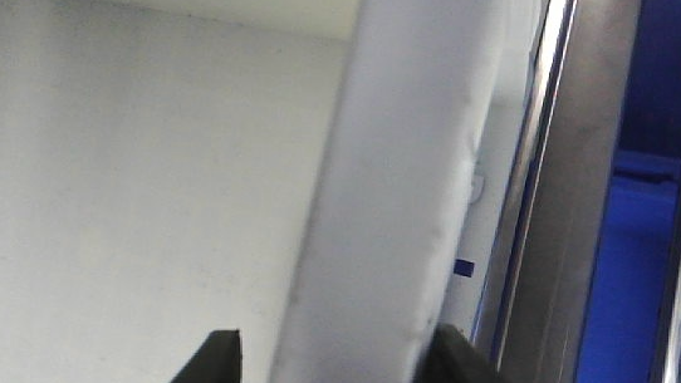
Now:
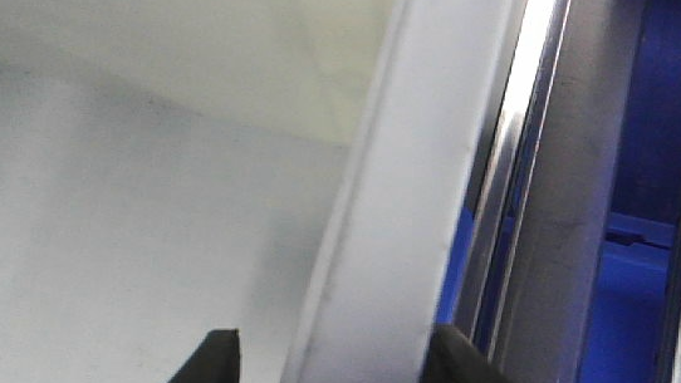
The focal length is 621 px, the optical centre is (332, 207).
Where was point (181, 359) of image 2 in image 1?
[266, 255]
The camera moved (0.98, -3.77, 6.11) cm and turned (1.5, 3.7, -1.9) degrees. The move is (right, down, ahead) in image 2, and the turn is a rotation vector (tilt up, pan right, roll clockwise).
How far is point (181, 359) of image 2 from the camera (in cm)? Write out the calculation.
Match in image 1: (266, 255)
Lens distortion: small
Without the rotation = (266, 255) rotated by (-1.5, -3.7, 1.9) degrees = (223, 269)
Parallax in y = 269 - 359 = -90 px
Pixels from centre = 269 - 207 = 62 px
Depth = (focal length × move down - pixels from centre × move ahead) / parallax = (621 × (-3.77) - 62 × 6.11) / (-90) = (-2341.17 - 378.82) / (-90) = -2719.99 / (-90) = 30.2 cm
